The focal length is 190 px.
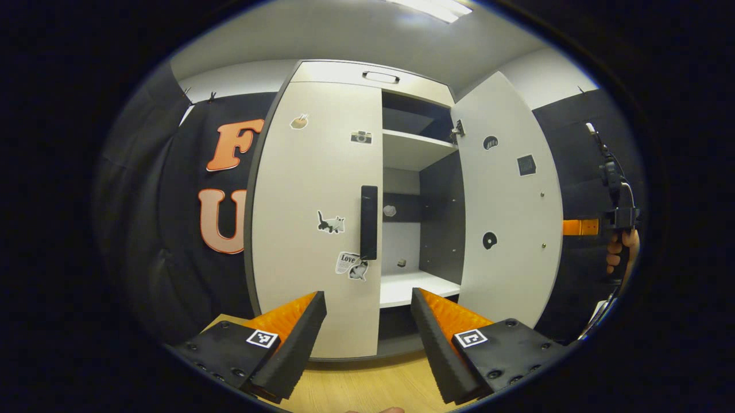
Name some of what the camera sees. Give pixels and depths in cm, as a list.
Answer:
- handle [380,76]: 43.1 cm
- white bottom shelf [402,288]: 46.0 cm

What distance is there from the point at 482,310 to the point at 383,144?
0.552 metres

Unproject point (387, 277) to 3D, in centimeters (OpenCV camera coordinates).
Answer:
(7.1, 27.0, 59.9)

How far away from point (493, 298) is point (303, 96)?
27.39 inches

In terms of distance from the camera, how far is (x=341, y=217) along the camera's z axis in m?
0.344

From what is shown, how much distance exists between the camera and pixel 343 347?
31.4 cm

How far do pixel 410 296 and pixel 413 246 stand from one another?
354 millimetres

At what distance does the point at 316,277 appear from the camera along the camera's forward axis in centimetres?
32.1

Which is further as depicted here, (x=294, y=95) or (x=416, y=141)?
(x=416, y=141)

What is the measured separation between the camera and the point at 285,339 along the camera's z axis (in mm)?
67

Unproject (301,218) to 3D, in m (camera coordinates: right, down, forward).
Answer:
(-0.123, 0.018, 0.326)

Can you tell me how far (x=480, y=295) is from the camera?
0.320m

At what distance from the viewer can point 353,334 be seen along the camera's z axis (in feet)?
1.061

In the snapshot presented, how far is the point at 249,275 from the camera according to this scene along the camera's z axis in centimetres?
28.3

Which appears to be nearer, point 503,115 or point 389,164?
point 503,115

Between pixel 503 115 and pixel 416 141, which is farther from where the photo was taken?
pixel 416 141

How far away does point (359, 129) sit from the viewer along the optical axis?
1.235ft

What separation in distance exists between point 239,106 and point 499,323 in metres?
1.263
